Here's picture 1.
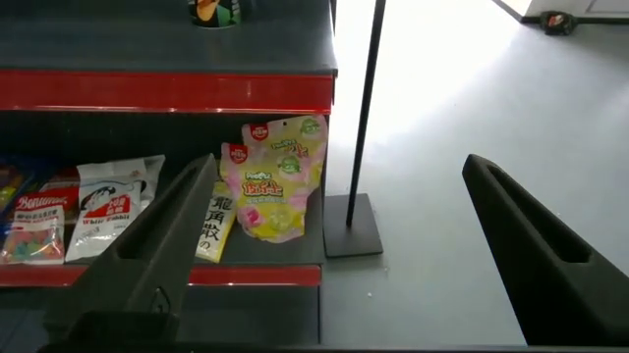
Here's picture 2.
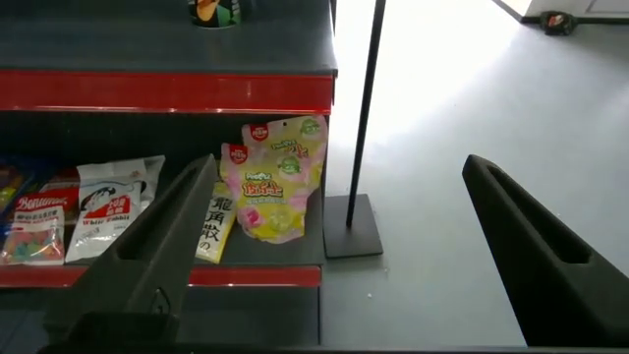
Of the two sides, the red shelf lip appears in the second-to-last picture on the left.
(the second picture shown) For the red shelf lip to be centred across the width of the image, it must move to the right.
